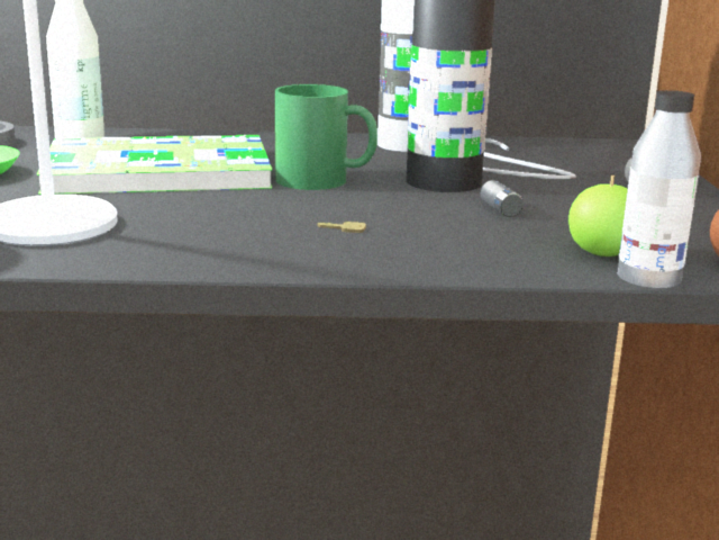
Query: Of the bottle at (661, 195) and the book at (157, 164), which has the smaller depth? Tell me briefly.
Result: Pretty sure it's the bottle.
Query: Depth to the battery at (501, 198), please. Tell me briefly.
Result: I'd say 0.969 m.
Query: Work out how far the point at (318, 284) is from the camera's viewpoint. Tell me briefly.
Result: 0.788 m from the camera.
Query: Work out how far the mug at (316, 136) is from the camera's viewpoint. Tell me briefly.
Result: It's roughly 1.033 m from the lens.
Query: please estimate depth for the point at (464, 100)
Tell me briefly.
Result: Its depth is about 1.024 m.
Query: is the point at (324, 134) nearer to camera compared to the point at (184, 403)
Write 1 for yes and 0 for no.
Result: 1
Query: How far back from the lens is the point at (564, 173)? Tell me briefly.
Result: I'd say 1.140 m.
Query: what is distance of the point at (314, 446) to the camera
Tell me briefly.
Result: Depth: 1.624 m.
